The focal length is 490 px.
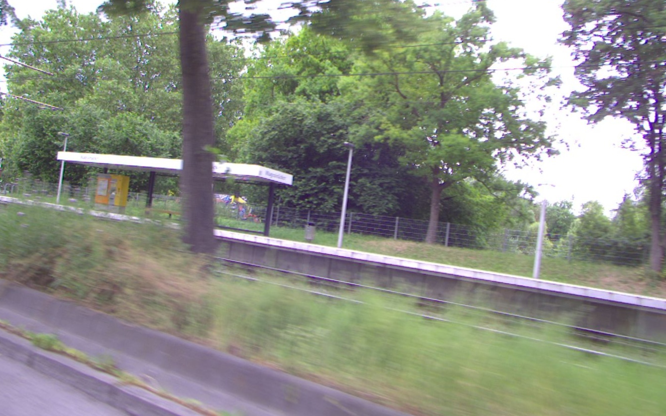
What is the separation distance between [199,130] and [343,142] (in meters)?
18.6

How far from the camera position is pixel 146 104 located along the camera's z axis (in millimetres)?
41967

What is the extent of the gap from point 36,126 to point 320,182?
22613 millimetres

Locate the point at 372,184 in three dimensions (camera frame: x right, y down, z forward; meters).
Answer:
(2.00, -1.14, 25.35)

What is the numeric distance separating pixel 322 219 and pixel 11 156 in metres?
27.1

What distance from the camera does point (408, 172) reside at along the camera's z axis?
24.2 m

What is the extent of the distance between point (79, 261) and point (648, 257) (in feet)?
67.9

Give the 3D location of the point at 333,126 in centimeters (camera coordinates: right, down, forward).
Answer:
(3, -394, 2519)

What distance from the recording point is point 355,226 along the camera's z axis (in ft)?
86.2

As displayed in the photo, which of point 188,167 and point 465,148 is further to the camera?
point 465,148

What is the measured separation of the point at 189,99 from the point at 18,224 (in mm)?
2473

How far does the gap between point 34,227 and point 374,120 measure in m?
20.2

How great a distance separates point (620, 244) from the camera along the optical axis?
19329 mm

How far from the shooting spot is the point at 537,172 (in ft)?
79.2

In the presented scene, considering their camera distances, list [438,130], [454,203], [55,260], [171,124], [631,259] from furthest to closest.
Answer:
[171,124] → [454,203] → [438,130] → [631,259] → [55,260]

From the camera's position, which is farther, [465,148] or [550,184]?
[465,148]

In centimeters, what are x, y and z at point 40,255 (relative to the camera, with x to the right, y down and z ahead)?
(-311, 48, 518)

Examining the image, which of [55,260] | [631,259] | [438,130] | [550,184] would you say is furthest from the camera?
[438,130]

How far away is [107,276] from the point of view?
4726 millimetres

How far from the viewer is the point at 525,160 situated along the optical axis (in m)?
25.7

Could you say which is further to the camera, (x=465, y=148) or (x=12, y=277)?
(x=465, y=148)

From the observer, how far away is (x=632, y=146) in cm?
1753

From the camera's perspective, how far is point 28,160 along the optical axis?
36.7 meters
